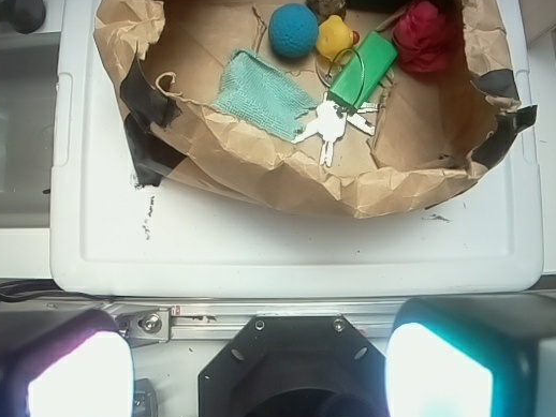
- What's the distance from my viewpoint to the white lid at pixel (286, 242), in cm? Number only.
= 28.5
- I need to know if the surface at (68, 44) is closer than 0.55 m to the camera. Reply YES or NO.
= YES.
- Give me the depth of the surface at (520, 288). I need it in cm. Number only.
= 29.8
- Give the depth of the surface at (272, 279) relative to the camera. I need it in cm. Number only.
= 28.2
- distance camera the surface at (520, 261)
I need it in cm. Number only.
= 30.0
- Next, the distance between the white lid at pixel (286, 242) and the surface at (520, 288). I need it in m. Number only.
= 0.201
